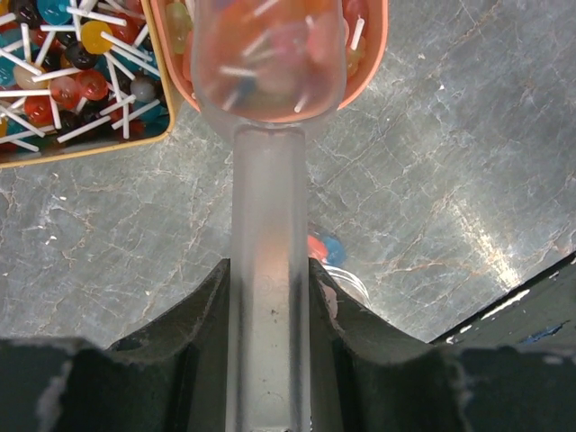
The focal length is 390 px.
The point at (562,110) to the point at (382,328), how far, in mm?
Best guess: 256 mm.
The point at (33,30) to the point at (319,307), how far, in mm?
Best guess: 187 mm.
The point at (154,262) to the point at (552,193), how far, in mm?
Best guess: 294 mm.
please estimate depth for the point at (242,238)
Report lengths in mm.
It's roughly 123 mm from the lens.
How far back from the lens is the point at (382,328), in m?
Roughly 0.083 m from the viewpoint.
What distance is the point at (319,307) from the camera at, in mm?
That's 96 mm.
